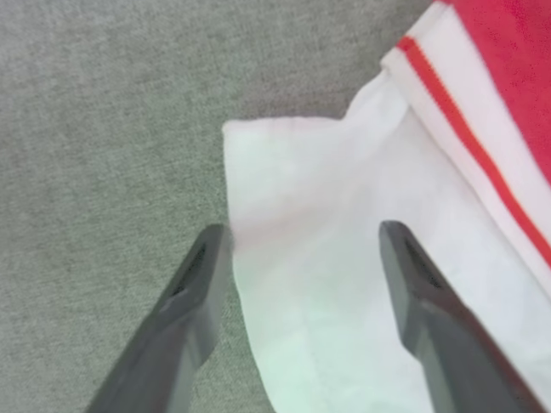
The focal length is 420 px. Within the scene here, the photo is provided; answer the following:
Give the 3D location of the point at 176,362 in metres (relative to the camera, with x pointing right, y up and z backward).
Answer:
(-0.017, -0.026, -0.074)

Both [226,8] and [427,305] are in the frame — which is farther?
[226,8]

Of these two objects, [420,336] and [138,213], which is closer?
[420,336]

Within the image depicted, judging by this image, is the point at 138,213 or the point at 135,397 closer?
the point at 135,397

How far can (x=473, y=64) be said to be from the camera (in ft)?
0.375

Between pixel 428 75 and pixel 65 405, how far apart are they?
6.78 inches

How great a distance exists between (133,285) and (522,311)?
0.128 metres

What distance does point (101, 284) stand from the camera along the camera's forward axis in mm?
151

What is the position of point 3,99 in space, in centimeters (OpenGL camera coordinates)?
(-9.2, 3.6, -14.5)

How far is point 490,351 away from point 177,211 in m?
0.103

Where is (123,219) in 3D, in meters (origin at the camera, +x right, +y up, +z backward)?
(-0.051, -0.004, -0.146)

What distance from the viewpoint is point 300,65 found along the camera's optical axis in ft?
0.422

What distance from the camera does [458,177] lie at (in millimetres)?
123

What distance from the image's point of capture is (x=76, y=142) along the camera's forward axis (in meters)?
0.143

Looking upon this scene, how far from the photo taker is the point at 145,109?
13.8 centimetres

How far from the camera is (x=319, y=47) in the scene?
0.127 metres

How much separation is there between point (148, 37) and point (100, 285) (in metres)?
0.086

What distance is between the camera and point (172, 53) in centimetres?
13.4

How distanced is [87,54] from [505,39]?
0.427 ft

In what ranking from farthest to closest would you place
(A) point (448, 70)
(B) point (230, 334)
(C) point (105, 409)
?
(B) point (230, 334)
(A) point (448, 70)
(C) point (105, 409)

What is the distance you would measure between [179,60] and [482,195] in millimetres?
104

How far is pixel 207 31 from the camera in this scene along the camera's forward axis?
0.131 metres

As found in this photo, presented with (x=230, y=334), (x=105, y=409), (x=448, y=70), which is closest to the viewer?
(x=105, y=409)
